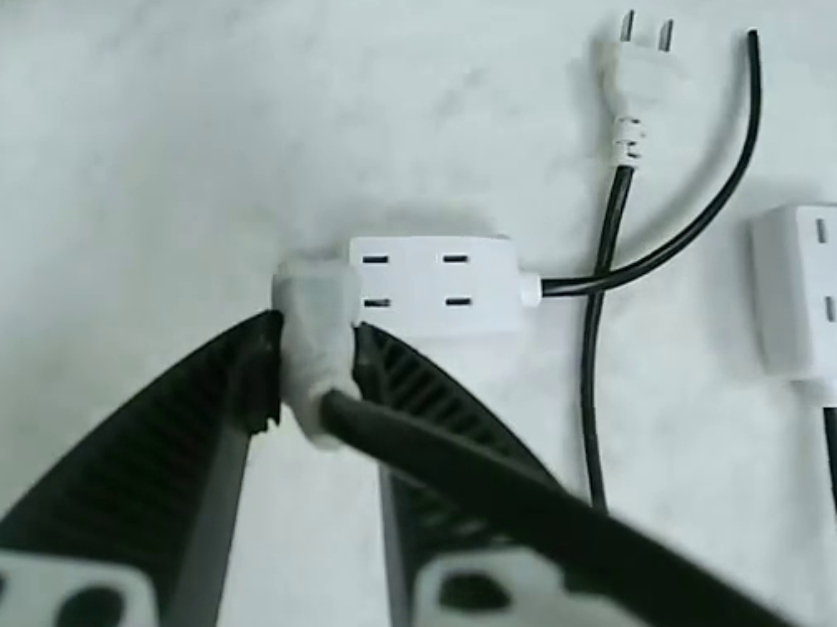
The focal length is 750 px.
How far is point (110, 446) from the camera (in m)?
0.098
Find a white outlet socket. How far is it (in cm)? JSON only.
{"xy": [440, 280], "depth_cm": 20.7}
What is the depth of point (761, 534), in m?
0.207
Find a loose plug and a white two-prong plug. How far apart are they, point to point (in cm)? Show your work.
Loose plug: at (639, 74), depth ≈ 24.6 cm
White two-prong plug: at (316, 321), depth ≈ 12.6 cm
Gap across the image ≈ 12.4 cm
Depth gap = 24.6 - 12.6 = 12.0 cm
Straight-line distance = sqrt(gap across the image^2 + depth gap^2) = sqrt(12.4^2 + 12.0^2) = 17.3 cm
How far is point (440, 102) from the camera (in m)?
0.247
